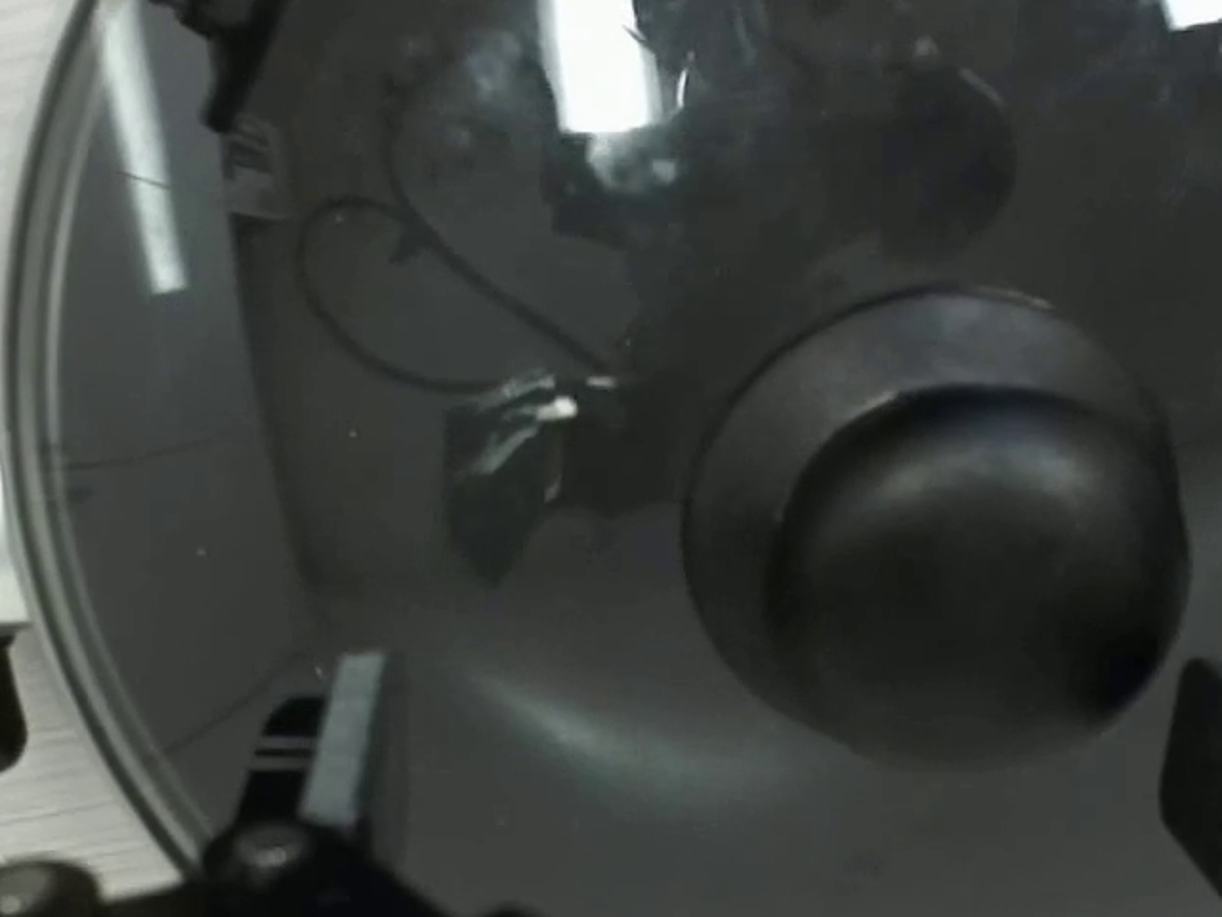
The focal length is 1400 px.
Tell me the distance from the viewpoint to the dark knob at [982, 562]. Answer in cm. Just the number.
14.9
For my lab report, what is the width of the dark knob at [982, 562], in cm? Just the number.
5.5
